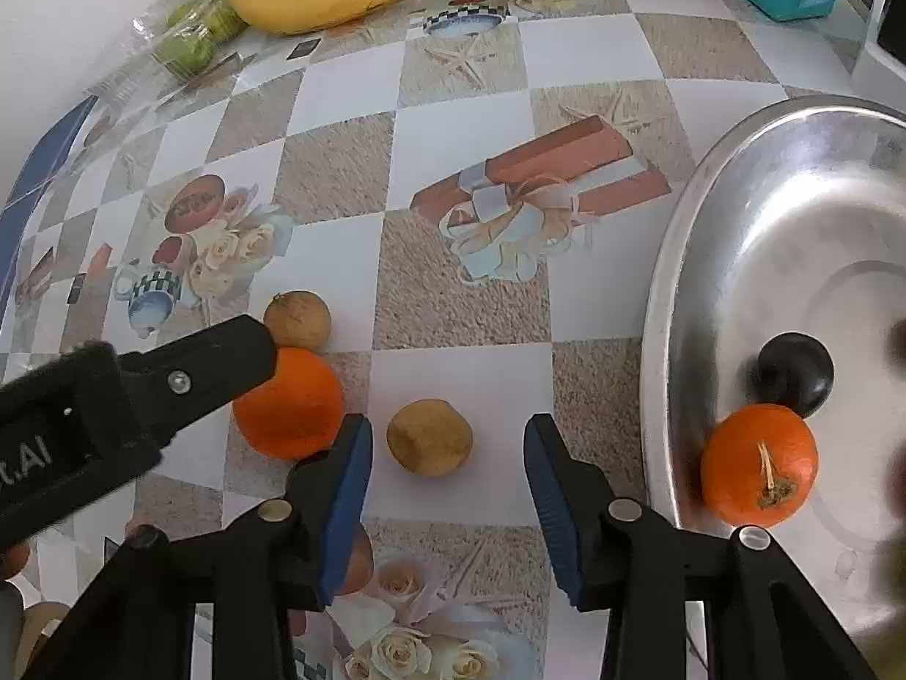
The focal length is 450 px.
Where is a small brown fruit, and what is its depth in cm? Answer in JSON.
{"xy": [431, 440], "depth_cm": 12.9}
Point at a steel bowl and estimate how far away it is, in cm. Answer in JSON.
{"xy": [814, 241], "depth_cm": 13.1}
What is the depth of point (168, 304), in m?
0.213
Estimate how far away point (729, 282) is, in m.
0.133
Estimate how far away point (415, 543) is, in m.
0.138
